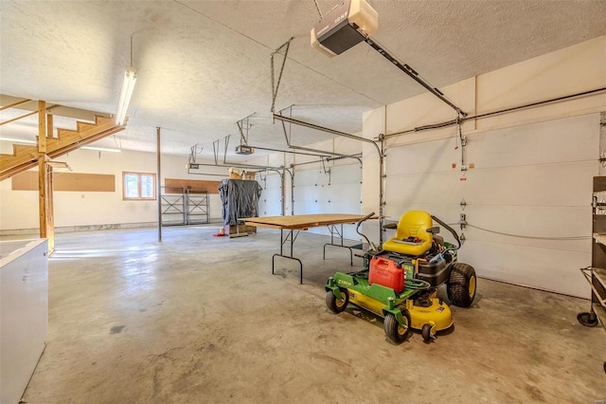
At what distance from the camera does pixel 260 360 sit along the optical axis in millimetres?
1831

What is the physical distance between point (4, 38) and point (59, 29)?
824 millimetres

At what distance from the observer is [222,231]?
27.2 feet

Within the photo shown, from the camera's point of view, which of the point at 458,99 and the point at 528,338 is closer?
the point at 528,338

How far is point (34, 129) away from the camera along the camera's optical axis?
6.83 metres

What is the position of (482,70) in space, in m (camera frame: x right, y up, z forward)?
(2.78, 2.03, 3.64)

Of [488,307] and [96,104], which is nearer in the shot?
[488,307]

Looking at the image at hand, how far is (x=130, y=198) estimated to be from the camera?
10.2 meters

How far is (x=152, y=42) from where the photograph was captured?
3006 millimetres

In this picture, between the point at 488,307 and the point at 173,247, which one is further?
the point at 173,247

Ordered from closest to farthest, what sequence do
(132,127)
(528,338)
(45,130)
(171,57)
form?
(528,338), (171,57), (45,130), (132,127)

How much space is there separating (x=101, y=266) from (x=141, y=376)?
12.4 ft

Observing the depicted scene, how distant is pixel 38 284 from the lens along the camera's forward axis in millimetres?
1768

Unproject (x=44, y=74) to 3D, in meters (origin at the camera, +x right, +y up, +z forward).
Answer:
(-4.16, 2.04, 3.77)

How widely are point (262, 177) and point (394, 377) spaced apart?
1043cm

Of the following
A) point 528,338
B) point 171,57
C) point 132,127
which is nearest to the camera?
point 528,338

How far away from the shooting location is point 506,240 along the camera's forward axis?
11.6 feet

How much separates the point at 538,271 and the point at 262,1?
4822 millimetres

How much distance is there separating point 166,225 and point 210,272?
8.32 metres

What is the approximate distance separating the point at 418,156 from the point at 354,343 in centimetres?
370

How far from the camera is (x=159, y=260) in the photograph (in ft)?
15.8

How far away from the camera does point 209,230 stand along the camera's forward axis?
9.37m

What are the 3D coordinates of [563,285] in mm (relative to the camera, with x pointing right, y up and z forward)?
(3430, -1102, 3090)
